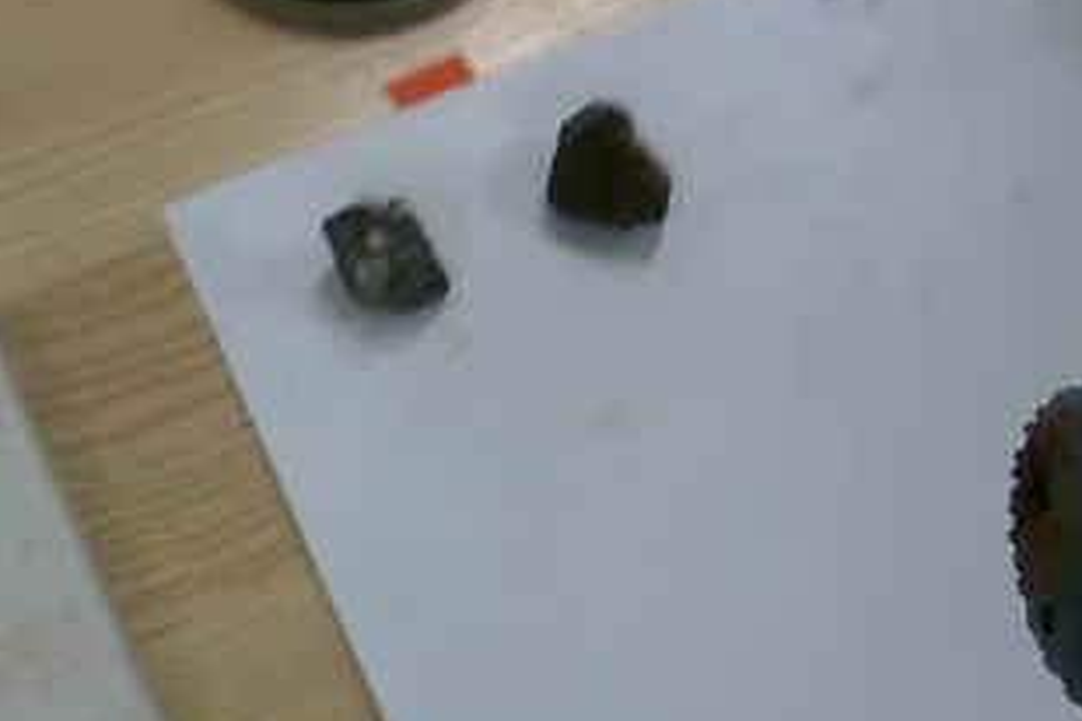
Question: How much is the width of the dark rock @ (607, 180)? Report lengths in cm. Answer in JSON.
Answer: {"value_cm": 2.4}

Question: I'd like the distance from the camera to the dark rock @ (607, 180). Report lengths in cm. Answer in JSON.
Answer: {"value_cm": 29.1}

